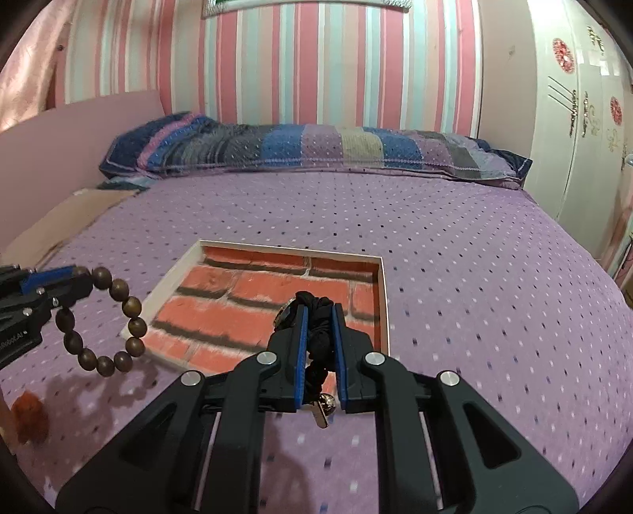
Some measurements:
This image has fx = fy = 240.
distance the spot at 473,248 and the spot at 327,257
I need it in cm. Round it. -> 35 cm.
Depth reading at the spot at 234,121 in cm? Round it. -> 143 cm.
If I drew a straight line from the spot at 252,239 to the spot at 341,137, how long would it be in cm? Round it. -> 67 cm.
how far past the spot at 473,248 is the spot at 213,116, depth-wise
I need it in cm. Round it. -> 93 cm.
